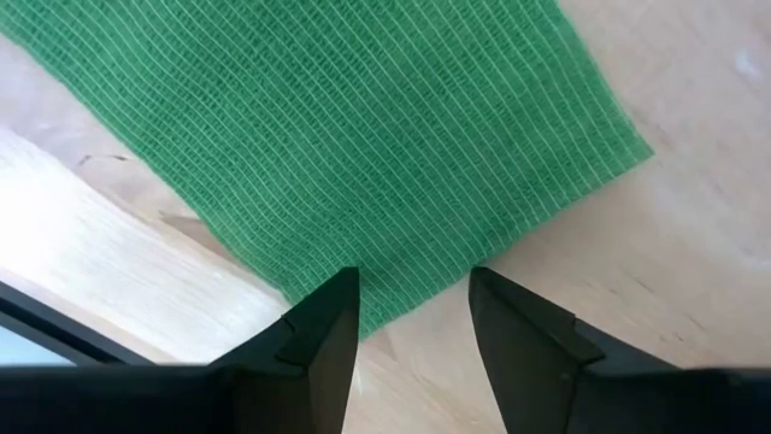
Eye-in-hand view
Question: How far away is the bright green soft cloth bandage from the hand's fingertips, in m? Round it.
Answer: 0.04

